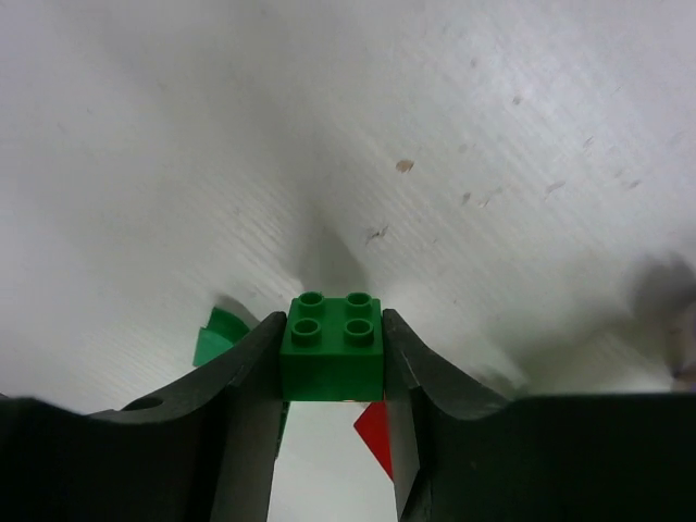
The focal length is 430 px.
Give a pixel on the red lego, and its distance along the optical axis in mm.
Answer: x=377, y=435, 164 mm
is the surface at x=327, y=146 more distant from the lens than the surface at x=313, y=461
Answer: no
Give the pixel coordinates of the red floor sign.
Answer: I'd need a view that shows the red floor sign, and this one doesn't.
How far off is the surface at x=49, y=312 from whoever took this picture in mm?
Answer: 182 mm
